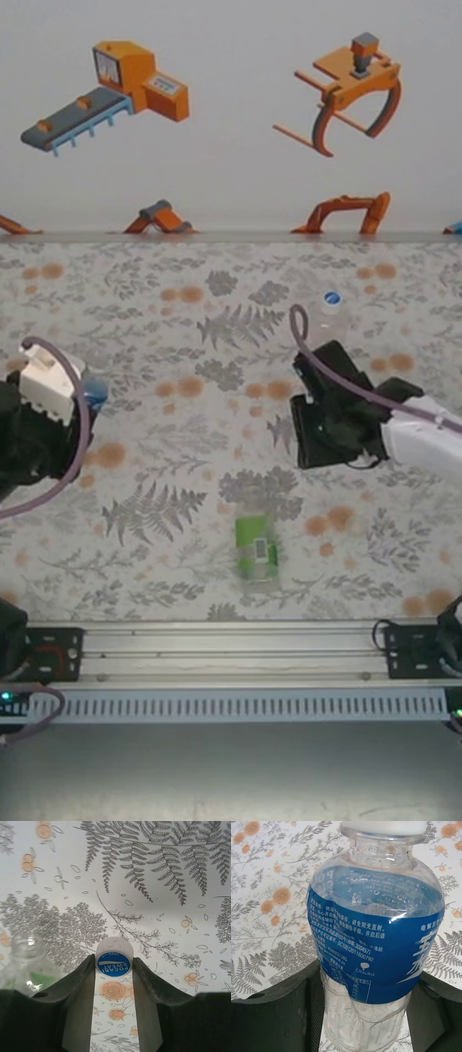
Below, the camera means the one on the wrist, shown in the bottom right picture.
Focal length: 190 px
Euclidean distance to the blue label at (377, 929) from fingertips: 8.7 cm
